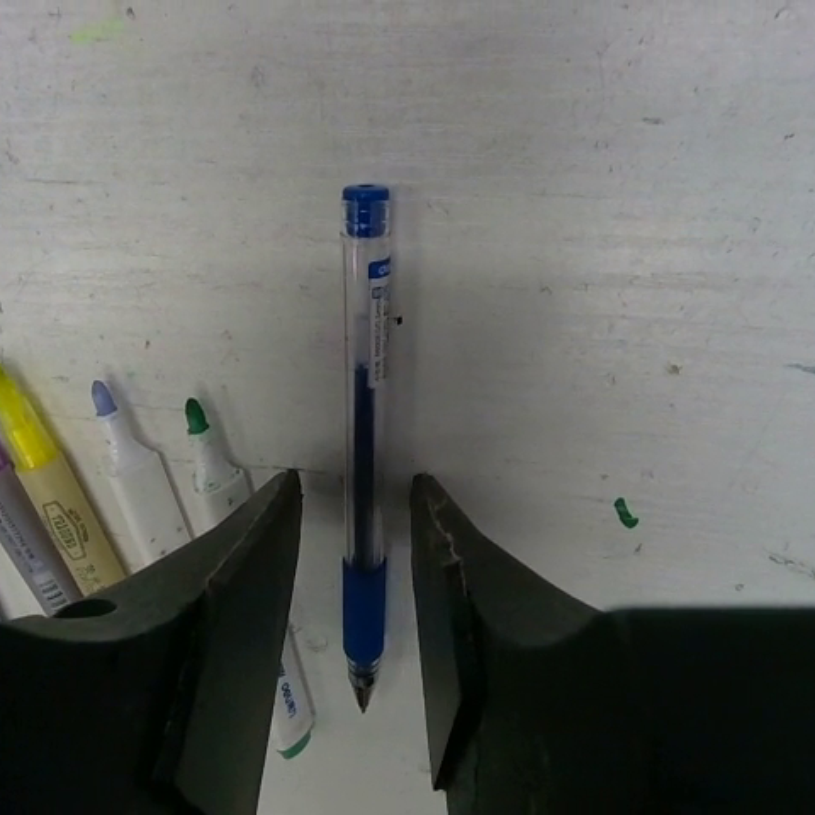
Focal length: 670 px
TCP advance needed to reach the uncapped blue pen at pixel (365, 391): 0.8 centimeters
L/R offset from the jaws to the uncapped blue pen at pixel (365, 391): Right: 0.3 centimeters
